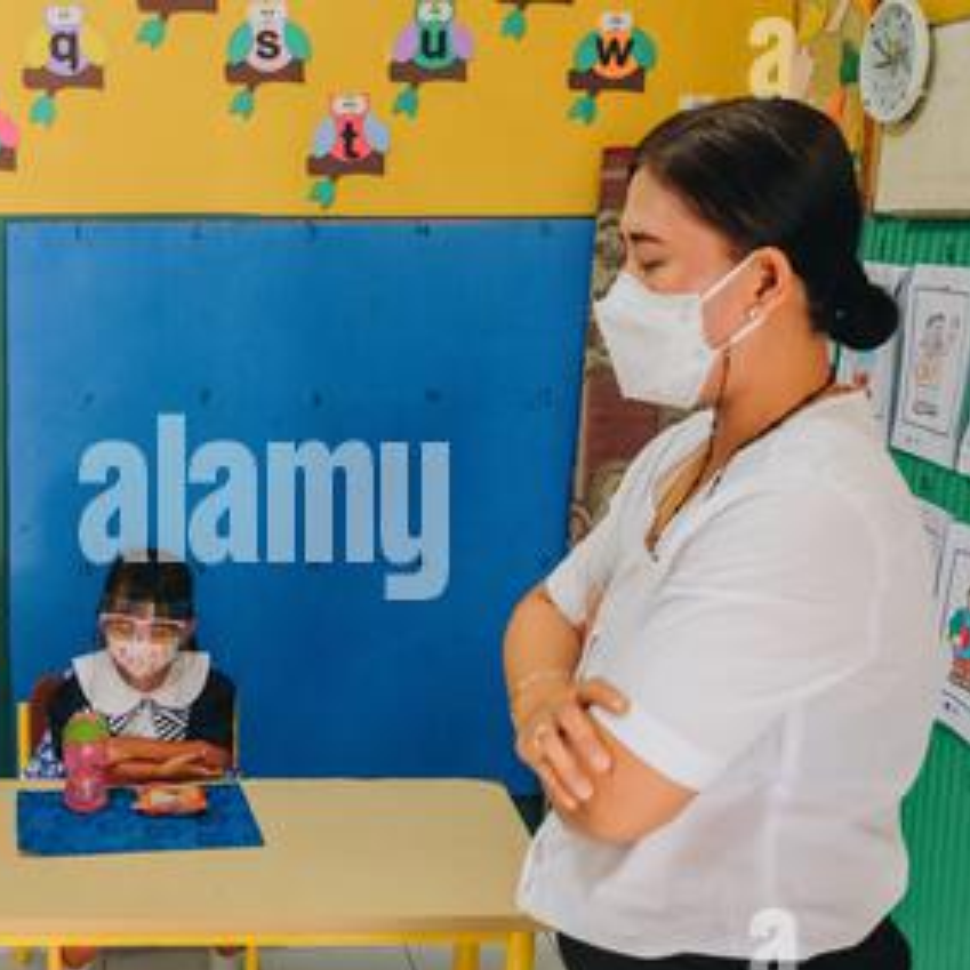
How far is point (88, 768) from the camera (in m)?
2.70
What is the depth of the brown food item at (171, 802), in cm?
270.3
